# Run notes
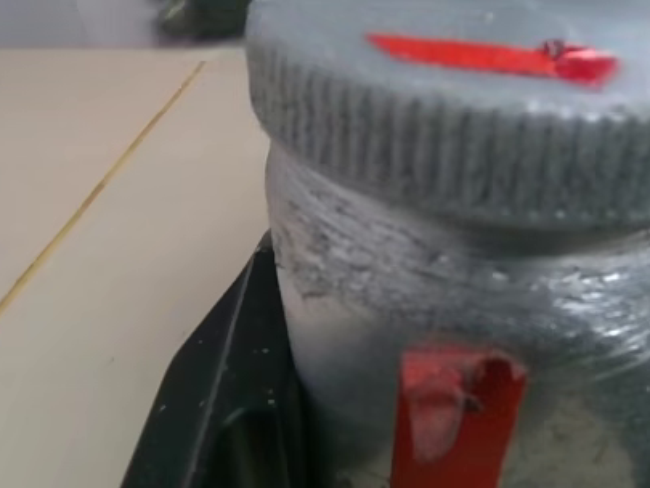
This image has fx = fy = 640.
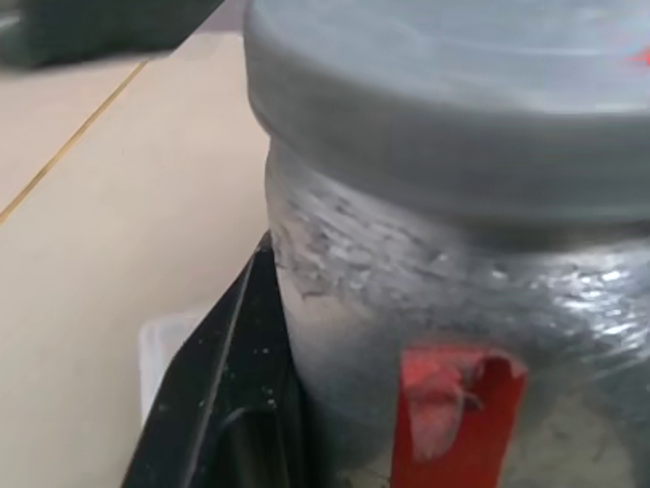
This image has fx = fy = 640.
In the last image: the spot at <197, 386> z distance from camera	6.4 cm
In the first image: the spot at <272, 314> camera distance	7.0 cm
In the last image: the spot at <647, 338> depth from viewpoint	5.3 cm
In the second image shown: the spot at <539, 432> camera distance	5.5 cm
